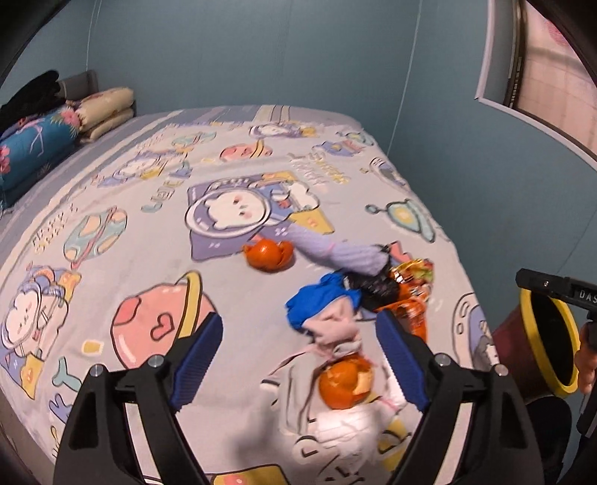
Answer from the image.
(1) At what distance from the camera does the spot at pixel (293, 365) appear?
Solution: Looks like 20.4 centimetres.
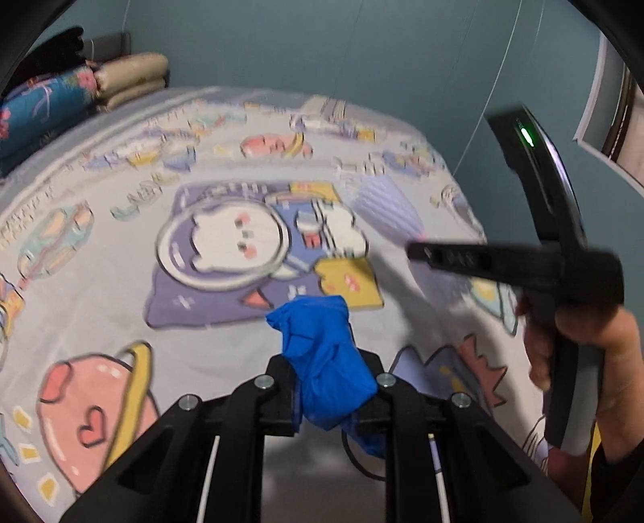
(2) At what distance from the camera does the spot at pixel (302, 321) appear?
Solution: Looks like 9.4 centimetres.
